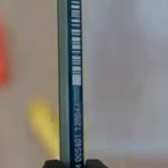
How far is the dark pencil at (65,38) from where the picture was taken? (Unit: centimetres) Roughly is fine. The depth of the dark pencil at (65,38) is 10 cm.
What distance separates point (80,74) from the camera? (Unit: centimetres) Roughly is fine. The z-distance from the camera to point (80,74) is 10 cm.
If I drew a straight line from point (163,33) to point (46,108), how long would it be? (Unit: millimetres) Point (46,108) lies at a distance from point (163,33) of about 93 mm.
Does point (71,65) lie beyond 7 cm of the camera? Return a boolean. true
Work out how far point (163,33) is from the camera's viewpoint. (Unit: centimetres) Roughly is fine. Measured from the camera, point (163,33) is 26 cm away.
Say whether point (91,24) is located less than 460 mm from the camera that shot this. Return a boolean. true
